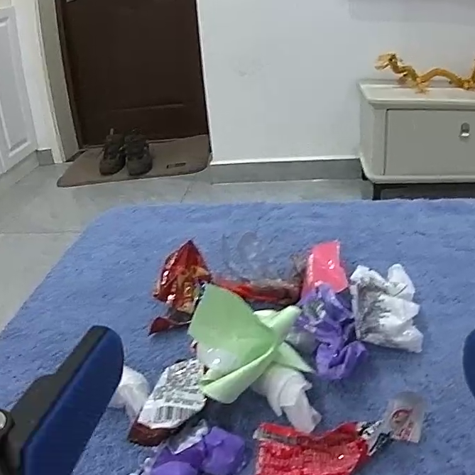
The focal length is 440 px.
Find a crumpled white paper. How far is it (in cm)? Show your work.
Position in the image: (383, 307)
Edges: (355, 312), (419, 305)
Apparent span = sqrt((419 - 355)^2 + (312 - 305)^2) = 64 px
Real span ≈ 5.1 cm
Distance = focal length * real span / apparent span = 440 * 5.1 / 64 = 35.1 cm
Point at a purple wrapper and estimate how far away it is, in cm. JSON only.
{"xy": [194, 457], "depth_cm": 22.6}
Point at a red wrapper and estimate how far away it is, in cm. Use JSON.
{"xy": [309, 451], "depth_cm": 24.5}
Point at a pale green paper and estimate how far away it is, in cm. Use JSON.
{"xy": [241, 340], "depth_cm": 27.3}
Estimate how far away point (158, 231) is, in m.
0.529
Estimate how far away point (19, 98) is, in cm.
194.3
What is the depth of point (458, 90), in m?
1.431
